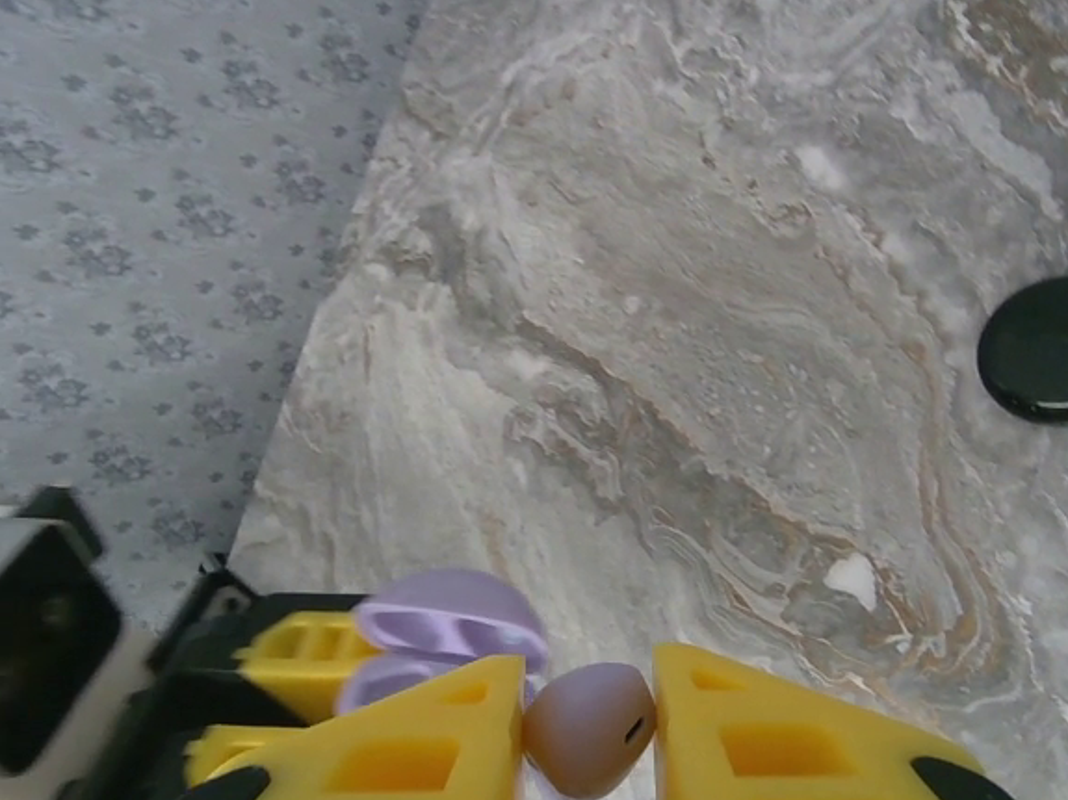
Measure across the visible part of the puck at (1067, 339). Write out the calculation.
True size ≈ 4.7 cm
Edge pixels: (1067, 277), (1067, 422)
Size in the image = 422 - 277 = 145 px
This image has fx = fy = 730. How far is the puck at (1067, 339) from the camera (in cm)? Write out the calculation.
Depth = focal length · true size / size in the image = 730 · 4.7 / 145 = 23.7 cm
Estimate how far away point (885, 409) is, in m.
0.282
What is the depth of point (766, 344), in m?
0.325
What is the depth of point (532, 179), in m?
0.467
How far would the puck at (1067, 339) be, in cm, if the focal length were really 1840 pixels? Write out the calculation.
Depth = focal length · true size / size in the image = 1840 · 4.7 / 145 = 59.6 cm
